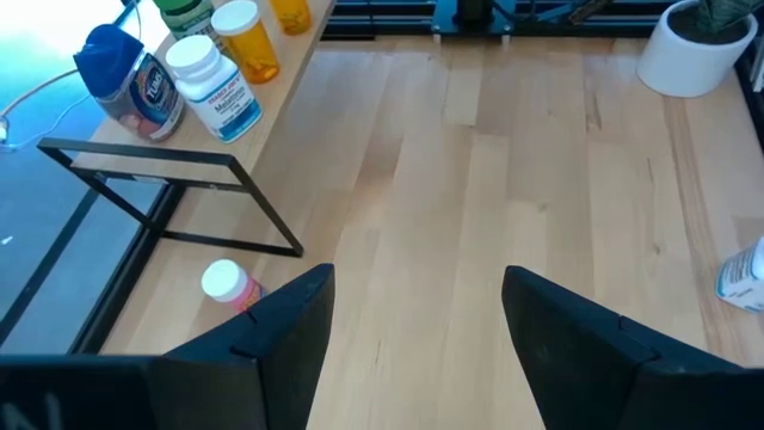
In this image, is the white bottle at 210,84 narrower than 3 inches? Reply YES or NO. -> YES
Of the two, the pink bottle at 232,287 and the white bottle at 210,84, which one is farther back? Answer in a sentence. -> The more distant is the pink bottle.
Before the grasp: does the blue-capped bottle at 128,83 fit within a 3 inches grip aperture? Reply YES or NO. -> YES
